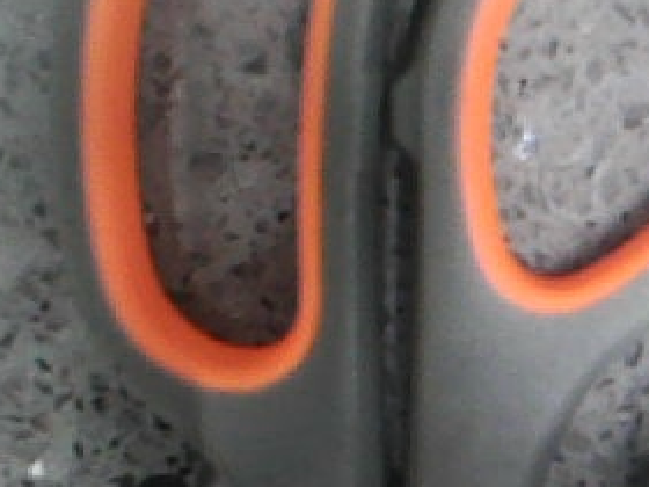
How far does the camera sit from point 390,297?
12.2 centimetres

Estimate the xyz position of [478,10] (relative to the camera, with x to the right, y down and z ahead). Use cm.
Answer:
(1.5, -2.3, 11.2)

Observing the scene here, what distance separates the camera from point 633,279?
11.3cm

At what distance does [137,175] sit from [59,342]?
0.070 feet

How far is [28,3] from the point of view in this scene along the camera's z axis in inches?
5.03

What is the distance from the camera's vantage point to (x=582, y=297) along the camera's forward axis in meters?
0.114

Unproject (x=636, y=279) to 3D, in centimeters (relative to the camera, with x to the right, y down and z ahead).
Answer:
(3.1, 0.4, 11.3)

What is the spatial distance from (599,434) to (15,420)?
0.216 ft

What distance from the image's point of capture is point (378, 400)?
0.122m

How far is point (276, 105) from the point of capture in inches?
4.91

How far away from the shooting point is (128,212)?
122 millimetres

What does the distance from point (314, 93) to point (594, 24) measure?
1.21 inches

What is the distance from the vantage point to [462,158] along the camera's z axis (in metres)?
0.113

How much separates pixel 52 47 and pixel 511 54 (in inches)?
1.90

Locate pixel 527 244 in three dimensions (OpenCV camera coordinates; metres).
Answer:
(0.022, 0.000, 0.122)

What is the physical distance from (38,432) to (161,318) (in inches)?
0.93

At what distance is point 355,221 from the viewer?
11.6cm

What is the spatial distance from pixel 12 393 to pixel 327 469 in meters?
0.038
